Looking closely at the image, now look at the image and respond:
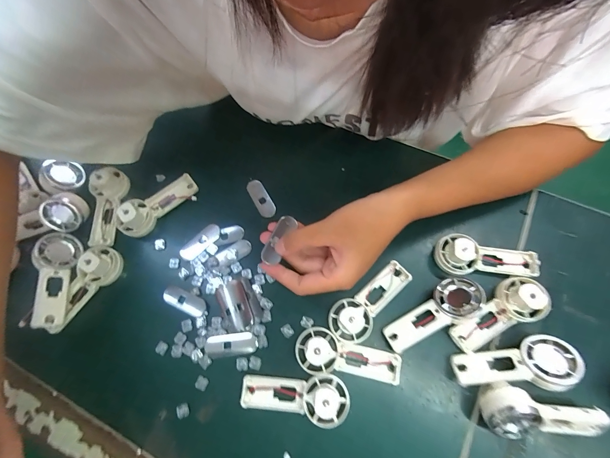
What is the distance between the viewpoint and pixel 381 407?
0.265 m

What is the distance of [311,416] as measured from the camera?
25.7cm

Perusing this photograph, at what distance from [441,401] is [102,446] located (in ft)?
1.006

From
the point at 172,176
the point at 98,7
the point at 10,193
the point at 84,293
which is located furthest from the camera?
the point at 172,176

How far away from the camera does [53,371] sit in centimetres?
28.6

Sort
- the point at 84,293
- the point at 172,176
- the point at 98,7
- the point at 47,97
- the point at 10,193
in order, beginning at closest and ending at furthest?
the point at 98,7
the point at 47,97
the point at 10,193
the point at 84,293
the point at 172,176

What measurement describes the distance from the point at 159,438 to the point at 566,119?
1.527 feet

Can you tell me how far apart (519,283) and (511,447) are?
0.138 metres

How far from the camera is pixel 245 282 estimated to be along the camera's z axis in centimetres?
31.0

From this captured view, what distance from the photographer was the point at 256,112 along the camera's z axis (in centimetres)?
33.4

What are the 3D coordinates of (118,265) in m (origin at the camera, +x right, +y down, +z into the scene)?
(-0.196, 0.038, 0.314)

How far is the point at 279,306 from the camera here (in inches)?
11.89

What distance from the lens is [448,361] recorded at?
28.4 cm

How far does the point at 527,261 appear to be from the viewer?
297 millimetres

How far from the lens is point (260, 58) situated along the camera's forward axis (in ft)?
0.827

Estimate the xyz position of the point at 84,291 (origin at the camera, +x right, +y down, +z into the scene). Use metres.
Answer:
(-0.229, 0.065, 0.310)

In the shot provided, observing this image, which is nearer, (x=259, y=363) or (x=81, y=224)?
(x=259, y=363)

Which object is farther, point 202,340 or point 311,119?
point 311,119

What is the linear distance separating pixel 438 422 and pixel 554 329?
141mm

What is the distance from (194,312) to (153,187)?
0.526ft

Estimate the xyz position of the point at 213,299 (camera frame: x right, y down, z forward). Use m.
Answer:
(-0.094, 0.073, 0.307)

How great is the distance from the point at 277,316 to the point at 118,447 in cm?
18.0

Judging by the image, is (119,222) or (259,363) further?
(119,222)
